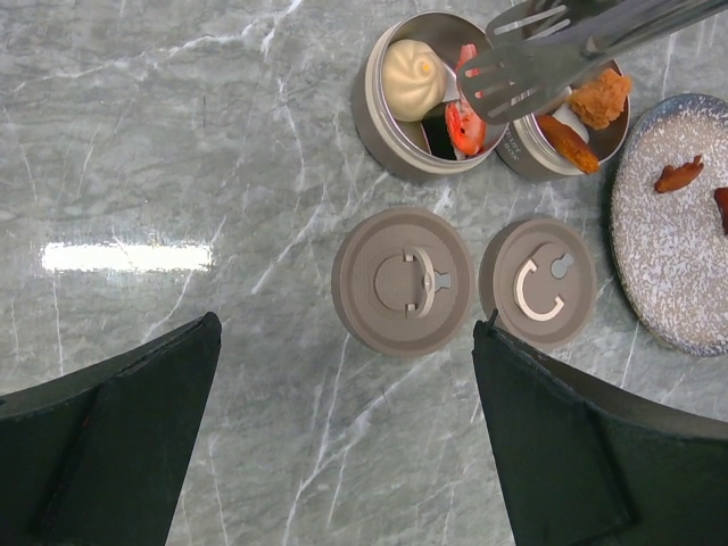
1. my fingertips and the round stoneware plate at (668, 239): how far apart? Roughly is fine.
About 45 centimetres
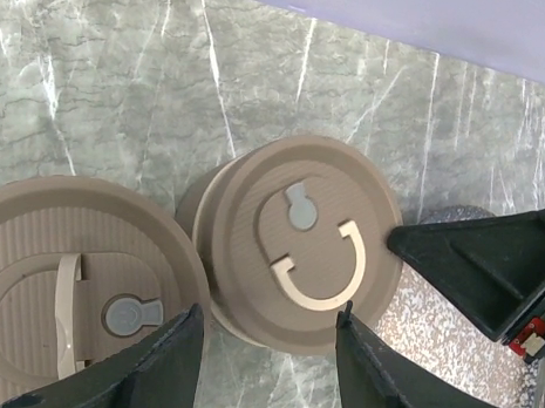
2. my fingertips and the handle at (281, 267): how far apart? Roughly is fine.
About 8 centimetres
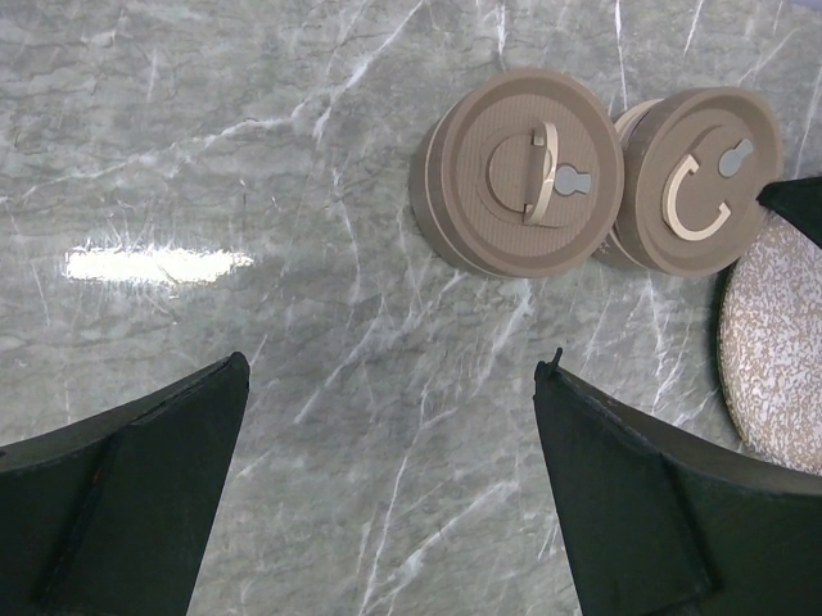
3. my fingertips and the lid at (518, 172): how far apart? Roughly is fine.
About 17 centimetres
